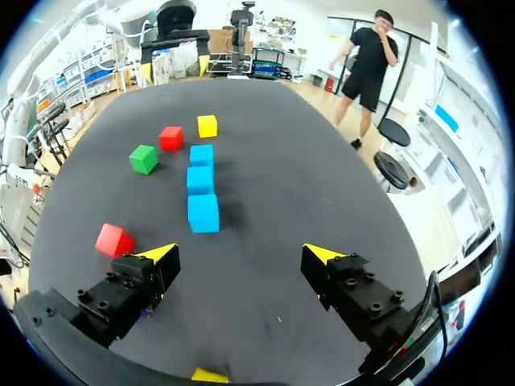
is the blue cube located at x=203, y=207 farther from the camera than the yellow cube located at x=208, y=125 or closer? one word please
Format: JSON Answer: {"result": "closer"}
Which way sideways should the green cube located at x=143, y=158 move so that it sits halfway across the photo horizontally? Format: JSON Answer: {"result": "right"}
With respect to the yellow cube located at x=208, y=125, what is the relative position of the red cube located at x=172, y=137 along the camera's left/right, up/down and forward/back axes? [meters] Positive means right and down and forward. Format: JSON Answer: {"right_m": -0.048, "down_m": 0.029, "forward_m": -0.036}
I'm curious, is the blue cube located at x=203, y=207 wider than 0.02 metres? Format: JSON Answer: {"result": true}
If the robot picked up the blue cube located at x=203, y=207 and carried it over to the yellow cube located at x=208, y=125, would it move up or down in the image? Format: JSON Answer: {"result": "up"}
